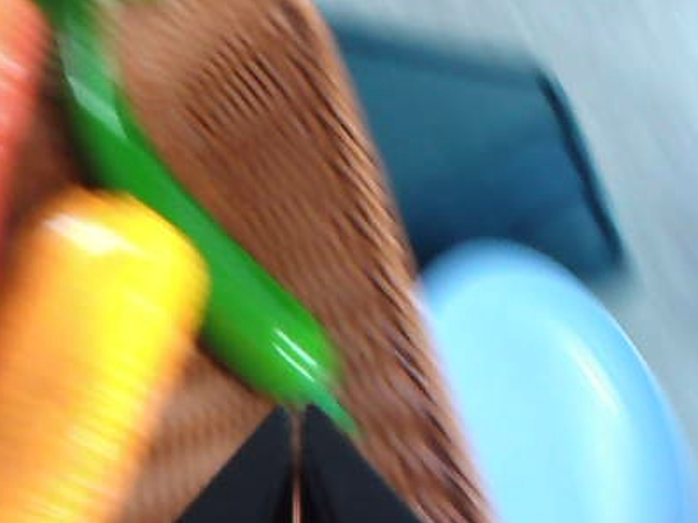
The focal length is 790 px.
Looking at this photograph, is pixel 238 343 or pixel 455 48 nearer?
pixel 238 343

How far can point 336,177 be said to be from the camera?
0.28m

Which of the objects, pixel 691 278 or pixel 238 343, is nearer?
pixel 238 343

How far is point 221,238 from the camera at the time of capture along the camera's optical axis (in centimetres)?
25.8

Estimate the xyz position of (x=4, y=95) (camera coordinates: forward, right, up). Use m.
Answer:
(0.213, -0.094, 0.046)

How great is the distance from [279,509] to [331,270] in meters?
0.18

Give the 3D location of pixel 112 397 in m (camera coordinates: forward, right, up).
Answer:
(0.202, -0.061, -0.035)

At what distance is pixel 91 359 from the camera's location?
0.20m

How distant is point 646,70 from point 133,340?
0.56m

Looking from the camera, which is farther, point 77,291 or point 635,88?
point 635,88

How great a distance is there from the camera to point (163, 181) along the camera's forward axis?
25.4cm

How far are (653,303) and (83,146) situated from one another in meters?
0.39

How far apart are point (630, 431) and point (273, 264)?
9.68 inches

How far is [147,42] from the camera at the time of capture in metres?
0.29

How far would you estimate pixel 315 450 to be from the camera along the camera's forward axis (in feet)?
0.36

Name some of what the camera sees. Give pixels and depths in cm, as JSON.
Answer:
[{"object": "green pepper", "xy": [216, 291], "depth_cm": 24.9}]

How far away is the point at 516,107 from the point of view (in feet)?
1.59

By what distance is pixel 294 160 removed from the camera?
0.28 meters
